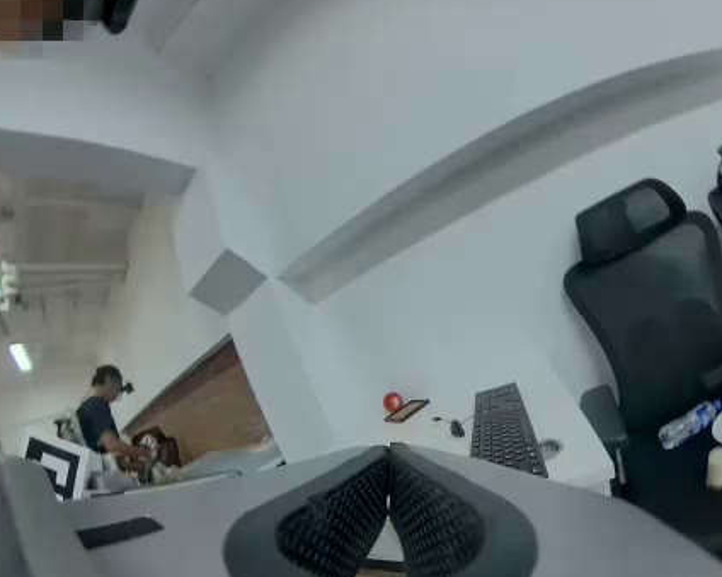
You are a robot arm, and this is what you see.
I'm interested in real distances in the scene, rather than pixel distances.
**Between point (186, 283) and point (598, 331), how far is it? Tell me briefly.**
Around 1634 mm.

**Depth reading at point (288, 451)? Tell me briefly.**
Approximately 1043 mm.

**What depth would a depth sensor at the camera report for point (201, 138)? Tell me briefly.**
1211 mm or so.

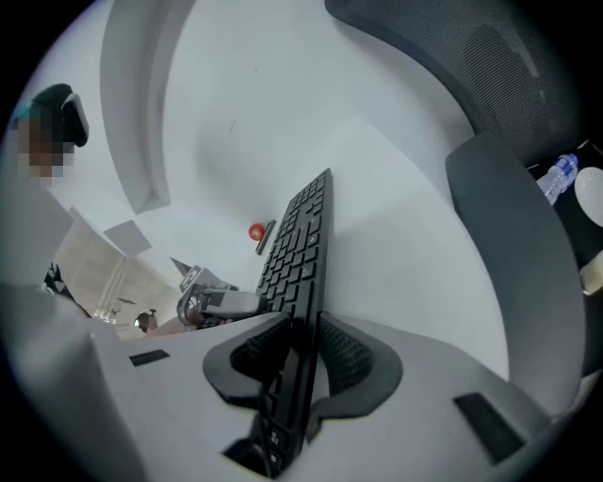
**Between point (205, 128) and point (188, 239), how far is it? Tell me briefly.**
Around 617 mm.

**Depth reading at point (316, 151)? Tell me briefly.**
Approximately 375 mm.

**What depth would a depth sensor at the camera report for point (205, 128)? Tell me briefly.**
321 mm or so.

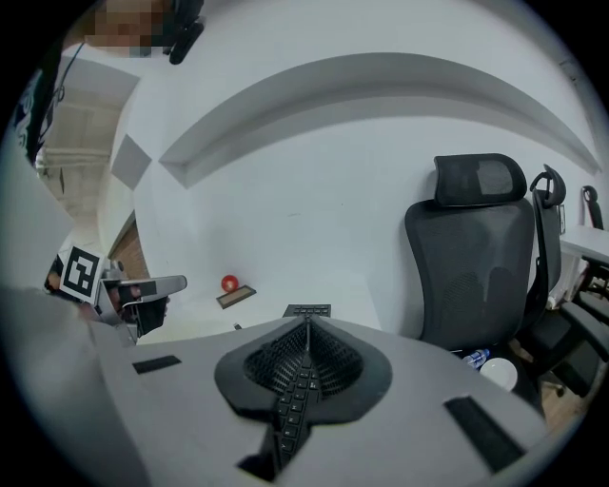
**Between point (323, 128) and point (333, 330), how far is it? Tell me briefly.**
Around 564 mm.

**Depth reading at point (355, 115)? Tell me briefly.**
Approximately 386 mm.

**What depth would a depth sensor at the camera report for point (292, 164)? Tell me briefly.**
466 mm or so.

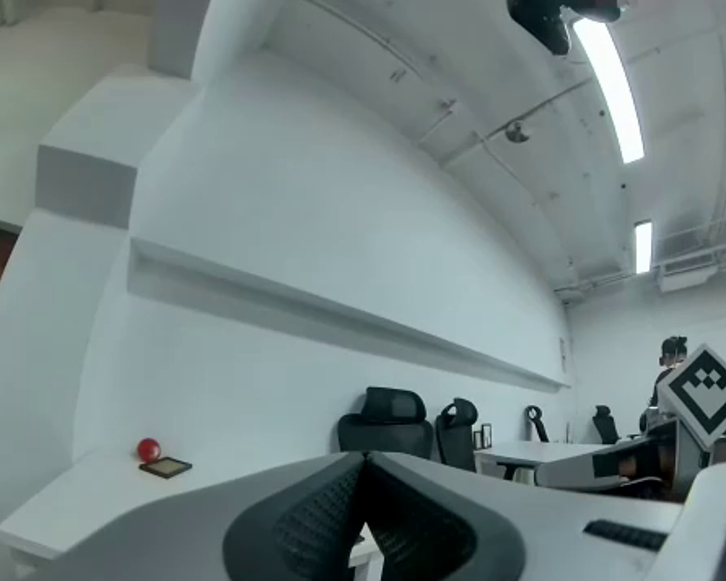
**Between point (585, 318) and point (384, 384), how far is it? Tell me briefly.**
Around 5291 mm.

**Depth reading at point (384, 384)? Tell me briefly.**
Approximately 1288 mm.

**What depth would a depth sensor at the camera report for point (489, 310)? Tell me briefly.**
1963 mm or so.

